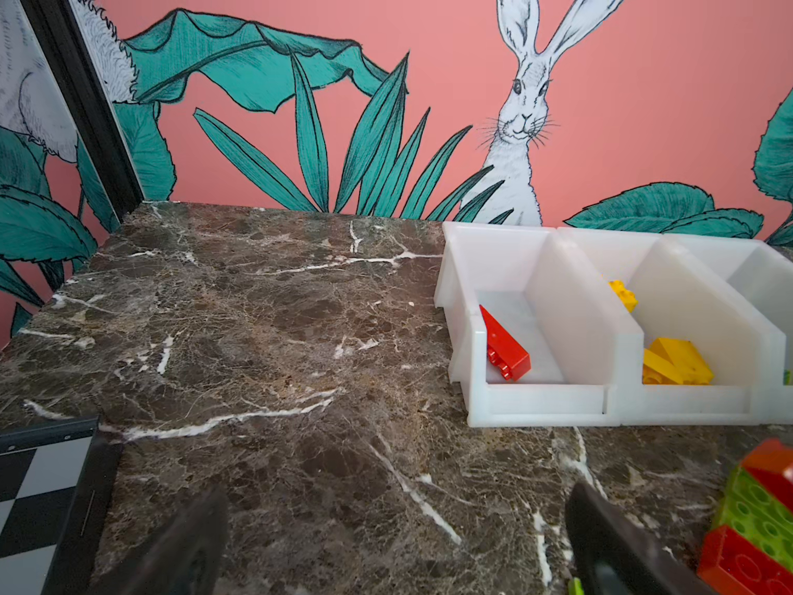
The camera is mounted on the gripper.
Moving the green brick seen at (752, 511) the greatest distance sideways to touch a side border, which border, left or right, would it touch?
Left
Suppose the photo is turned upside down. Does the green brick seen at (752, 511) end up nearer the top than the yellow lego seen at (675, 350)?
Yes
